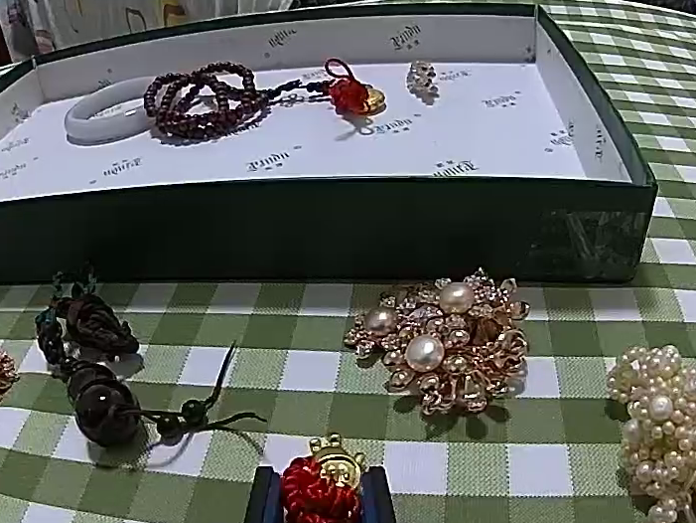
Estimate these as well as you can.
To tow the red knotted charm seen at (318,514) farther from the pearl-set gold brooch, which way should the robot drag it, right or left?

left

Reading the scene right to left like a line of text, which comes first, the pearl-set gold brooch or the red knotted charm seen at (318,514)?

the pearl-set gold brooch

Should the photographer's focus distance for the pearl-set gold brooch be set nearer or farther compared with that for the red tassel charm seen at (349,93)?

nearer

If you faced the camera, which of your ears, left or right, would be nearer to the dark green tray seen at (240,254)?

right

If the dark green tray seen at (240,254) slid sideways at a constant speed, which way, right or left, would get it out of the photo later?

right

